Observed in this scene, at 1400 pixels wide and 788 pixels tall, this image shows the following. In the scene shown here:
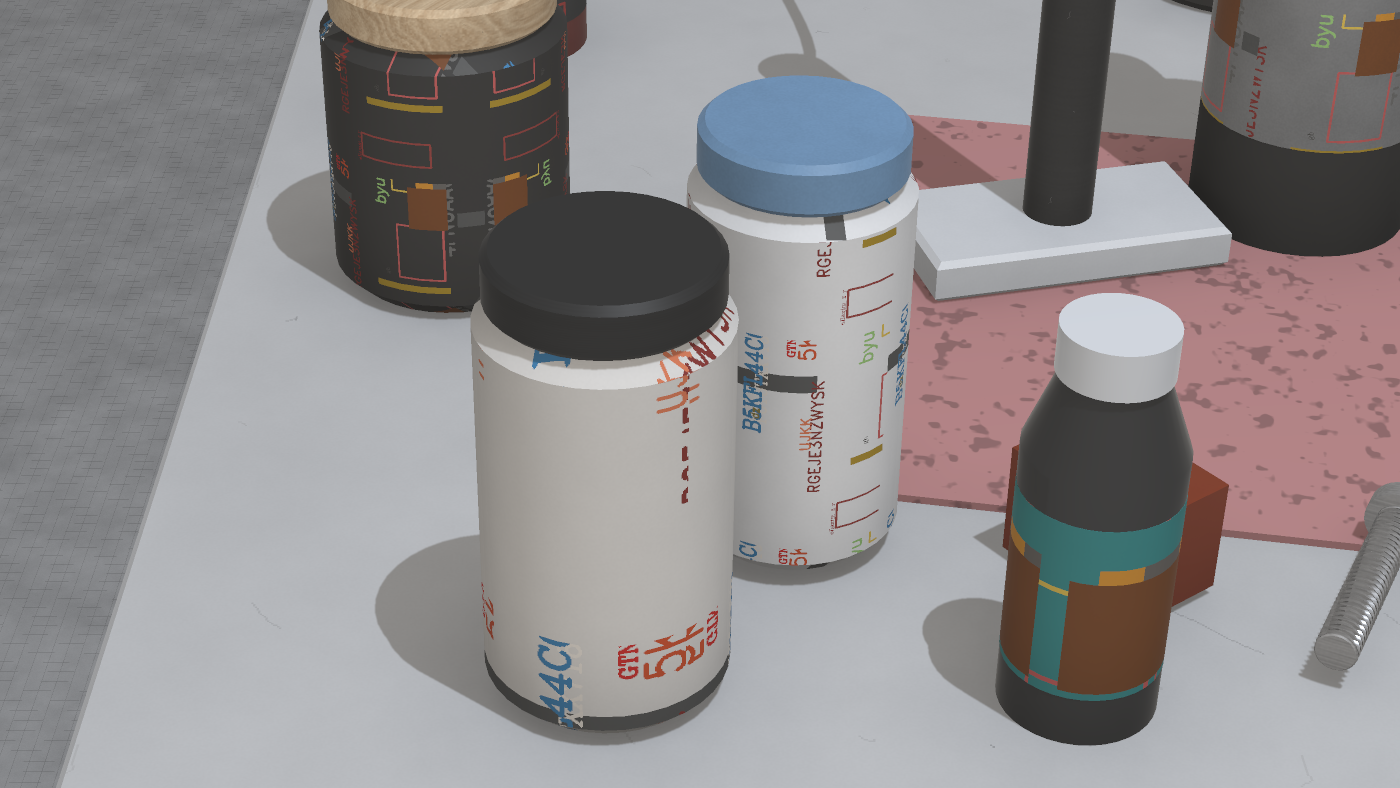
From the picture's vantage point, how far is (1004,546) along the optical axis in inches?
27.66

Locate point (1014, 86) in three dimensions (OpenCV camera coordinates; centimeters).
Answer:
(12.4, -12.1, 96.7)

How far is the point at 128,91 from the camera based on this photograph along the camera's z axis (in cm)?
262.9

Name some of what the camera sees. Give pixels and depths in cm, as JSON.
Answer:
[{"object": "jar", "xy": [605, 458], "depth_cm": 58.4}]

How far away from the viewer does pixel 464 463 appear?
74.1cm

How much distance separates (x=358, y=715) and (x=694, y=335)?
0.146 metres

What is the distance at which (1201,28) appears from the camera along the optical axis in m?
1.016

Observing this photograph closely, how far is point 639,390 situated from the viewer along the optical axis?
57.5 cm

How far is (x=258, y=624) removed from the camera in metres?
0.674

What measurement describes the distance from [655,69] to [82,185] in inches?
62.64

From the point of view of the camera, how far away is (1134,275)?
0.837m

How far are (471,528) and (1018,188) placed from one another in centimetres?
25.4

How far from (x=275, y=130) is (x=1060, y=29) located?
0.306m

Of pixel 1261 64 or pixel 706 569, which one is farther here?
pixel 1261 64

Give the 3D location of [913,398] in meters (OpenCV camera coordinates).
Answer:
(0.067, 0.001, 0.770)

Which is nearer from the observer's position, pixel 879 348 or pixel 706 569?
pixel 706 569

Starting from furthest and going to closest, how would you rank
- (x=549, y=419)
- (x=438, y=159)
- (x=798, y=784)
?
(x=438, y=159)
(x=798, y=784)
(x=549, y=419)

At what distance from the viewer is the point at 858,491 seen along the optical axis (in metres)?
0.679
